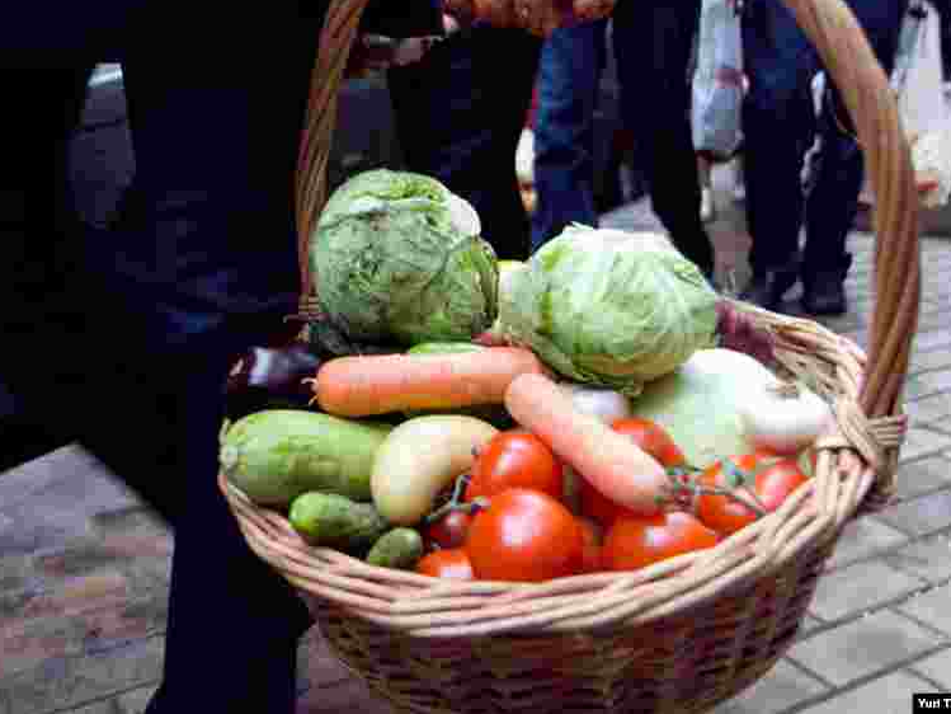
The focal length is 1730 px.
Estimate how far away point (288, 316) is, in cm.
154.4
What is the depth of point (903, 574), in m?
1.902
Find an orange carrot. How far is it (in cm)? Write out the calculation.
Pixel: (419, 381)
Edges: (315, 391), (541, 369)
Size in the image = √((541 − 315)² + (391 − 369)²) = 227 px
Real size ≈ 18.8 cm
Distance from the camera = focal length × real size ÷ size in the image = 1730 × 18.8 ÷ 227 = 143.3 cm
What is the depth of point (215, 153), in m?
1.463
